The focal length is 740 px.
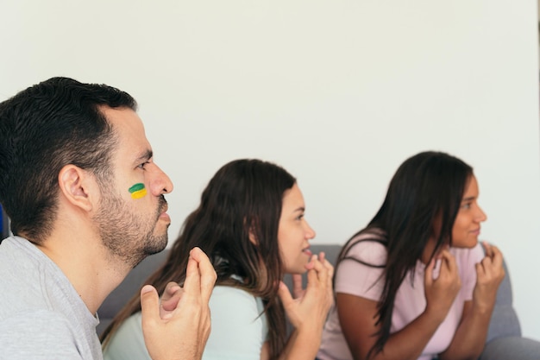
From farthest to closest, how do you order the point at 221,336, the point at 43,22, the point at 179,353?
the point at 43,22 > the point at 221,336 > the point at 179,353

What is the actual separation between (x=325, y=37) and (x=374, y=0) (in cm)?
27

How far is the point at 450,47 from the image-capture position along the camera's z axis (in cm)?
313

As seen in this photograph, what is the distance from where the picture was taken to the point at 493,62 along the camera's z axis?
3.18 m

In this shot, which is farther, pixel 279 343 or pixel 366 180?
pixel 366 180

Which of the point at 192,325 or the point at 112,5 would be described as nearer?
the point at 192,325

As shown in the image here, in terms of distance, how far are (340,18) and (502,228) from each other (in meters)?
1.15

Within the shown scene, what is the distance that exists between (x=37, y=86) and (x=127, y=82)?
1524mm

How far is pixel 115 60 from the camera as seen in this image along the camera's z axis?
271 cm

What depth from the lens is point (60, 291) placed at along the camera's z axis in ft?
3.64

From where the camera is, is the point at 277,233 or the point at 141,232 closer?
the point at 141,232

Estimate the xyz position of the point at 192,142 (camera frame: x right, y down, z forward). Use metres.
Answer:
(-0.29, -0.14, 2.81)

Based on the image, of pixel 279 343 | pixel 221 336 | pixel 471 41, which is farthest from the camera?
pixel 471 41

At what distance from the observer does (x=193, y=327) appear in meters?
1.16

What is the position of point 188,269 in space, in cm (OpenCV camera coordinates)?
(-13, 15, 122)

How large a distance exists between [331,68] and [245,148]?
1.61ft

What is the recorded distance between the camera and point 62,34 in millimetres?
2678

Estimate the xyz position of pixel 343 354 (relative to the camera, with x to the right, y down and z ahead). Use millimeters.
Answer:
(229, 540, 2283)

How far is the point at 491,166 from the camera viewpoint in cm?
317

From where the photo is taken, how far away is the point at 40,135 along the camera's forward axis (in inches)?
45.9

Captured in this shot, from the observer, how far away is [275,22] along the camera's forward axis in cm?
292

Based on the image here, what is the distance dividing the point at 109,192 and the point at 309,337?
0.76 metres

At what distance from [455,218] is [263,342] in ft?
2.35
